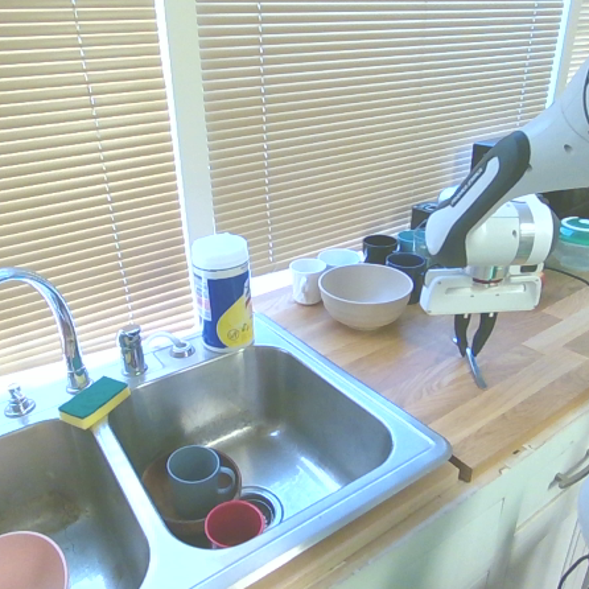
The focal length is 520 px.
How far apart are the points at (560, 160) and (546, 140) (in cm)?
2.6
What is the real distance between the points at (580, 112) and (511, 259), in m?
0.270
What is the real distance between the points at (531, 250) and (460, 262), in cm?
9.5
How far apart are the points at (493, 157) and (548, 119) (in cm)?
7.3
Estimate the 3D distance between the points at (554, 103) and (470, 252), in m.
0.230
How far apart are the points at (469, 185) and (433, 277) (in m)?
0.244
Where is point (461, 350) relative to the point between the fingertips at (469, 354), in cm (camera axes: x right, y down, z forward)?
-2.2, -1.0, -1.7
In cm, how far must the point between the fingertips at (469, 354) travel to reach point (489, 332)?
5.9
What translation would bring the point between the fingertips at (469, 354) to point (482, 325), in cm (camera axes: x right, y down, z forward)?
1.0, -5.7, -3.3
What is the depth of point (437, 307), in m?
0.893
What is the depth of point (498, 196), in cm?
62.1
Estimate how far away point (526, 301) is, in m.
0.895
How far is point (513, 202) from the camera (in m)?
0.742
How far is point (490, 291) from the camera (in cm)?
88.6
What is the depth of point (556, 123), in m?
0.544
